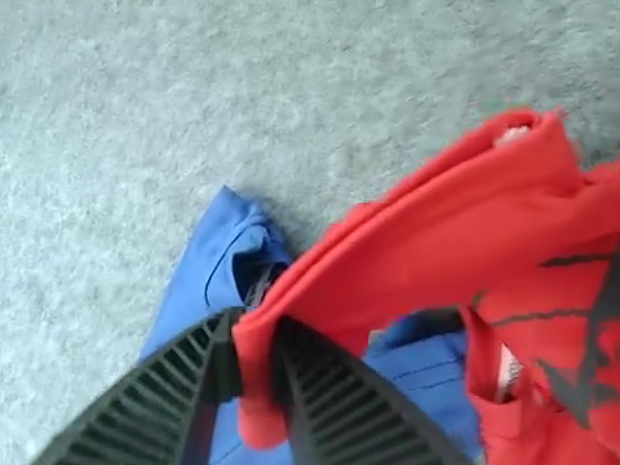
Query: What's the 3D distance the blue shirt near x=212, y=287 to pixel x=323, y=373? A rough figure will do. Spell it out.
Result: fifteen centimetres
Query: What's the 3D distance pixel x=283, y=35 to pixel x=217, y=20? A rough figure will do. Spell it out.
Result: five centimetres
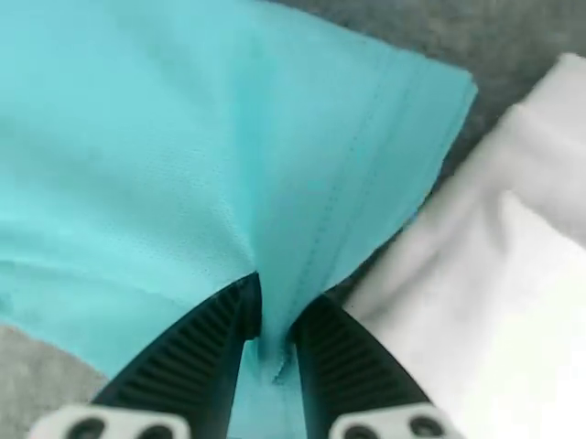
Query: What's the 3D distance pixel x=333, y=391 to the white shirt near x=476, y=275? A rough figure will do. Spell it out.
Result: eight centimetres
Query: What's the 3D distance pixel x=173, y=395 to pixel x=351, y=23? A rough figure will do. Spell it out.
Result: eleven centimetres
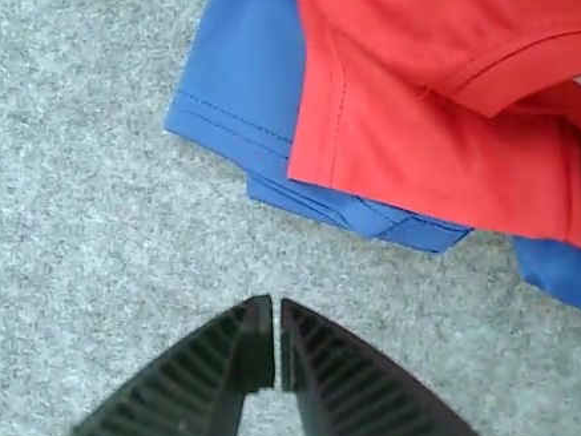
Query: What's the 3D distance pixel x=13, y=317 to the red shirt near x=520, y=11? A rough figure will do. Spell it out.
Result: twenty-four centimetres
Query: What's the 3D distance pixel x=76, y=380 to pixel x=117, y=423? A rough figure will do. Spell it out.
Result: twenty centimetres
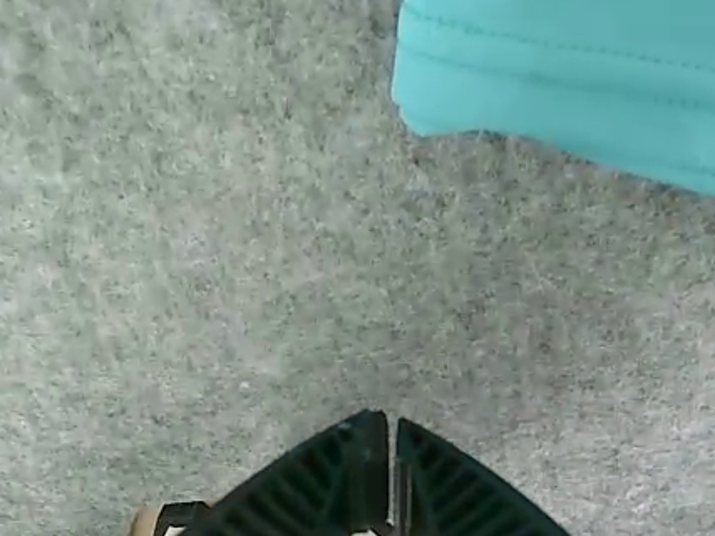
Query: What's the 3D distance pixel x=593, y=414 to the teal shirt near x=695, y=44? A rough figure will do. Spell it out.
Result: twelve centimetres
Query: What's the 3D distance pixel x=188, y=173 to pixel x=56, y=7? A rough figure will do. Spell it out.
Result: five centimetres
